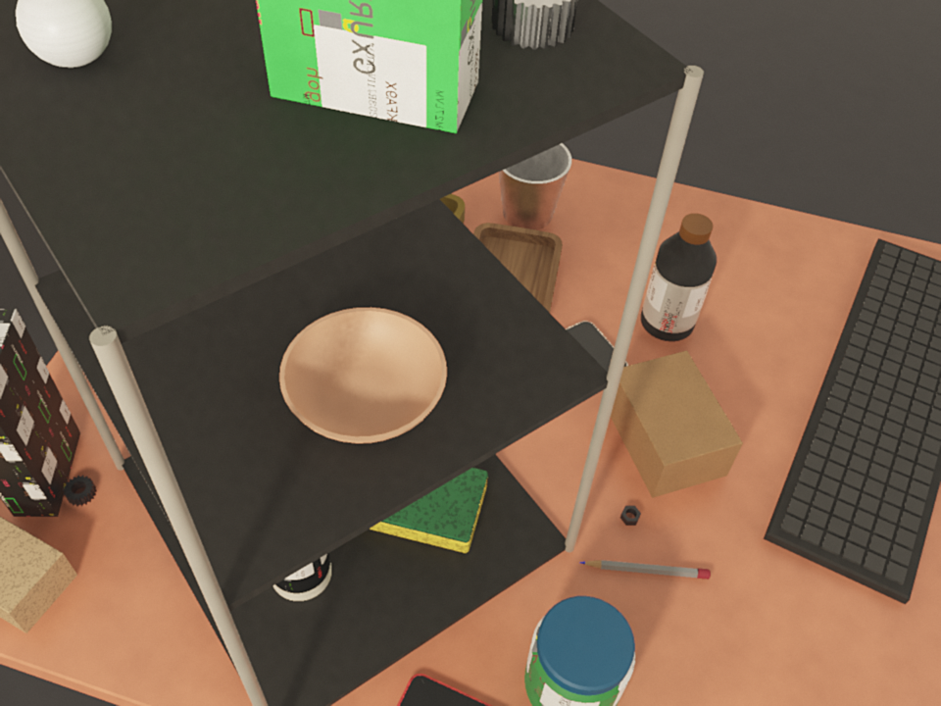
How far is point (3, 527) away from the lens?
80.5 cm

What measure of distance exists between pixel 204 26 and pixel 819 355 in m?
0.756

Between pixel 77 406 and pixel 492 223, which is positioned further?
pixel 492 223

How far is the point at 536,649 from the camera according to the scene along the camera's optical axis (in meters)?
0.722

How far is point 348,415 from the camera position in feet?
2.053

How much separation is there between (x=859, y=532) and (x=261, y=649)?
0.536 m

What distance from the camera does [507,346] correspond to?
67.1 centimetres

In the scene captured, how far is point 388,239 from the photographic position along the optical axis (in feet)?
2.400

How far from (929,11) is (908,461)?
2.701m

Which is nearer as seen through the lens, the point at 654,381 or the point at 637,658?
the point at 637,658

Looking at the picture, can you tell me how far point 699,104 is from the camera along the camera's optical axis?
2736mm

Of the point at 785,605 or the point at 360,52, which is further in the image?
the point at 785,605

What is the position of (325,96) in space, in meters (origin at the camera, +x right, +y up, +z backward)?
(-0.065, 0.115, -0.427)

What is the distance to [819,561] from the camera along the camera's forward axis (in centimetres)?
85.3

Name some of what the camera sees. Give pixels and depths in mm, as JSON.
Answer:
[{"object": "box", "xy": [673, 425], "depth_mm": 876}, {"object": "jar", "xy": [579, 655], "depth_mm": 704}]

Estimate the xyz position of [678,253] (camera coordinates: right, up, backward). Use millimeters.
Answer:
(203, 97, -930)

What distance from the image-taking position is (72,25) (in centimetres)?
41.7

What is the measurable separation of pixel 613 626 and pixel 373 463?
243 mm
